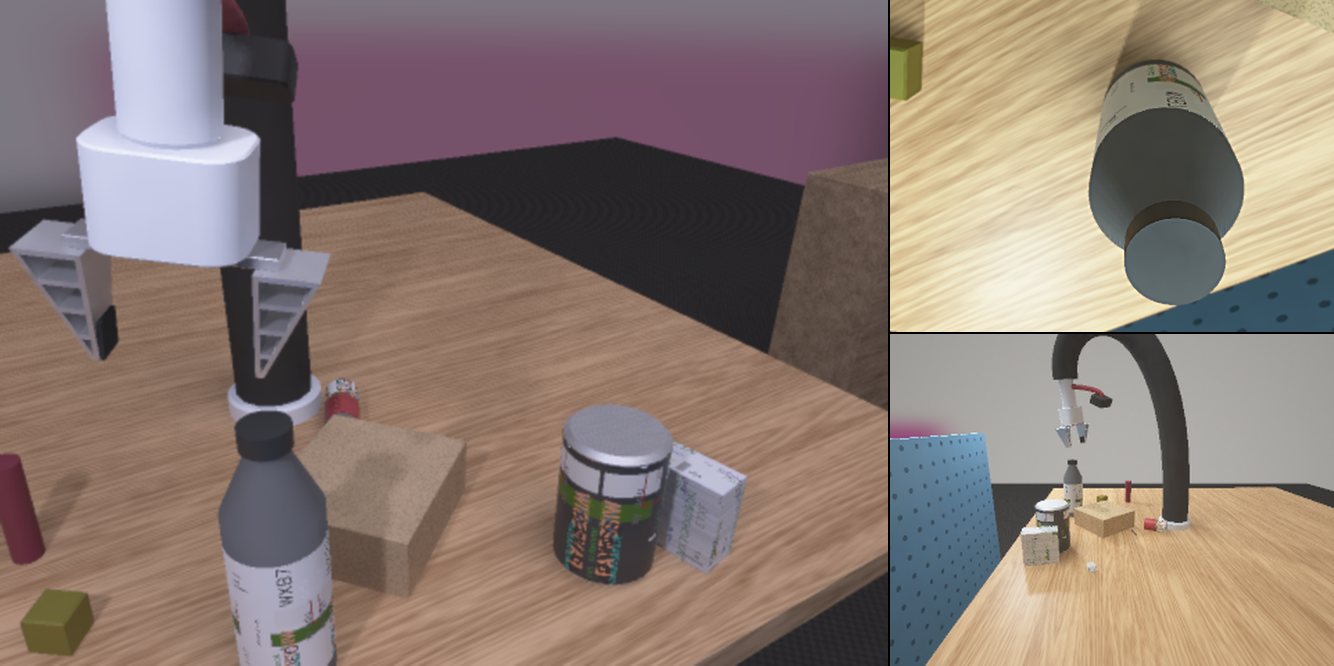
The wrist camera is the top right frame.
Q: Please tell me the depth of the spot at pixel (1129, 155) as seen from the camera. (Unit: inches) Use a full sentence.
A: In this image, the depth of the spot at pixel (1129, 155) is roughly 8.2 inches.
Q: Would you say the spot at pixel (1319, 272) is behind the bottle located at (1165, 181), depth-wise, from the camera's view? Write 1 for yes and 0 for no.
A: 1
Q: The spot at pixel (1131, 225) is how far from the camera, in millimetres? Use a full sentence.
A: The estimated depth of the spot at pixel (1131, 225) from the camera is 183 millimetres.
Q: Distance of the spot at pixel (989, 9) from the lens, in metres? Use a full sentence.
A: The depth of the spot at pixel (989, 9) is 0.324 metres.
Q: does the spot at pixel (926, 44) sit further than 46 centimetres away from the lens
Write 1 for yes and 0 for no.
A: 0
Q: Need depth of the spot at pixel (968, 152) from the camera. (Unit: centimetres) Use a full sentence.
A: From the viewpoint of this photo, the spot at pixel (968, 152) is 35.3 centimetres away.
